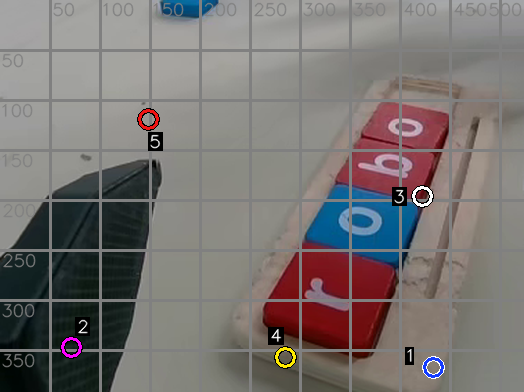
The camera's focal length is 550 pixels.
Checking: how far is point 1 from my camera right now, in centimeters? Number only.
14.9

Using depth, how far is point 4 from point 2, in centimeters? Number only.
9.9

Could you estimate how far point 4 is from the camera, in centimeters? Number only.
15.9

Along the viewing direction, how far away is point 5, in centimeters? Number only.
28.2

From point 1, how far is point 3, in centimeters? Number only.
7.3

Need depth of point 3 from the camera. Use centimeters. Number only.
20.3

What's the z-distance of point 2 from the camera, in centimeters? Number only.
6.9

